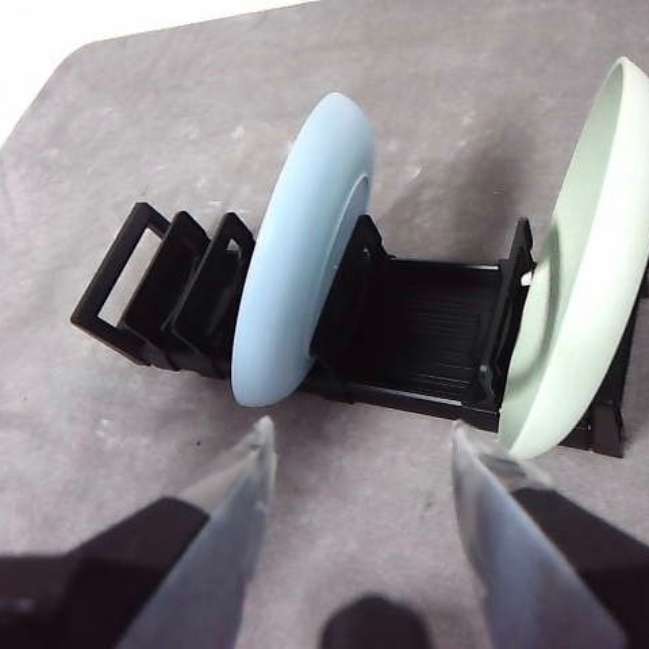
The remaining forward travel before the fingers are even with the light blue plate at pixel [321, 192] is 18.6 centimeters.
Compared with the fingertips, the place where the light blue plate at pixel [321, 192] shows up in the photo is higher.
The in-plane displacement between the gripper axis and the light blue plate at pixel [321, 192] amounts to 2.0 centimeters to the left and 2.4 centimeters up.
